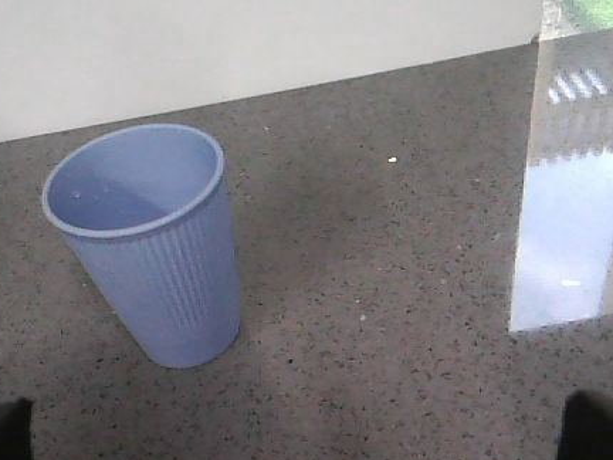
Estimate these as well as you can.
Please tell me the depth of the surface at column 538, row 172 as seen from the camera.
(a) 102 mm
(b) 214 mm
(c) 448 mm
c
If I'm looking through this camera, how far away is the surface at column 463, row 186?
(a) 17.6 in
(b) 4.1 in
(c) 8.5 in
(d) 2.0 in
a
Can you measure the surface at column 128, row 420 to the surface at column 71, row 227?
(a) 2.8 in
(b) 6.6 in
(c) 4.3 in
c
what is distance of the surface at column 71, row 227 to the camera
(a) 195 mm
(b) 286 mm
b
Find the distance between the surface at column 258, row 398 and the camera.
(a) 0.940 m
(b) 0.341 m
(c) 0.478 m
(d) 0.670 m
b
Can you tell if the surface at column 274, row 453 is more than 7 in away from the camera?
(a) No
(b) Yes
b
